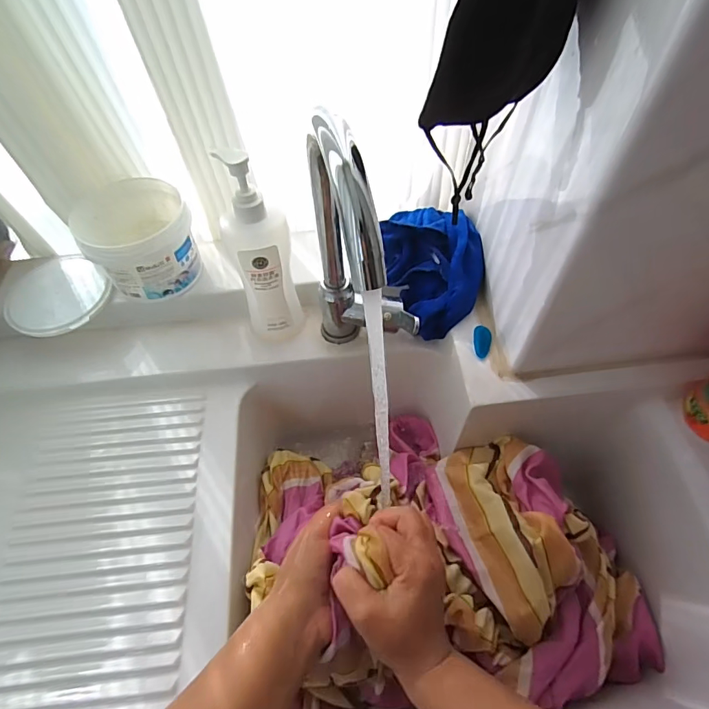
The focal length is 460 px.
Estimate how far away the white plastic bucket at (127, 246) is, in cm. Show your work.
Opposite edges: (74, 238), (194, 239)
Actual size: about 14.1 cm
Size in the image = sqrt((194 - 74)^2 + (239 - 238)^2) = 120 px
Distance from the camera = focal length * actual size / size in the image = 460 * 14.1 / 120 = 54.0 cm
